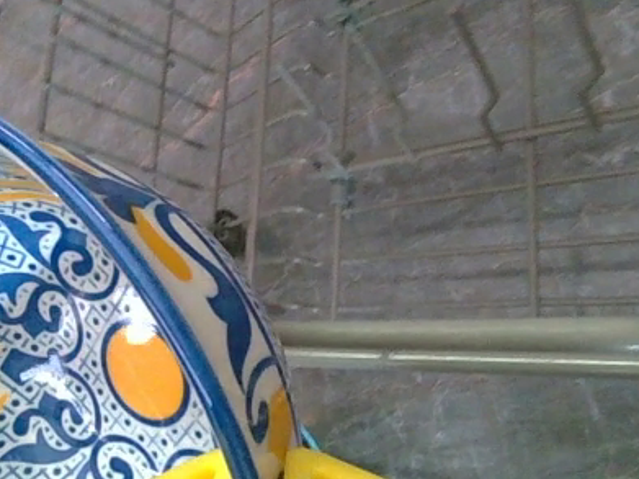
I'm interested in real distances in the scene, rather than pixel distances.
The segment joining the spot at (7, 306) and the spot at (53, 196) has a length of 3.4 cm.
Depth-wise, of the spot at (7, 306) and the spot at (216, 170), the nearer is the spot at (7, 306).
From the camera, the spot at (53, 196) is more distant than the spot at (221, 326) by 4.4 cm.
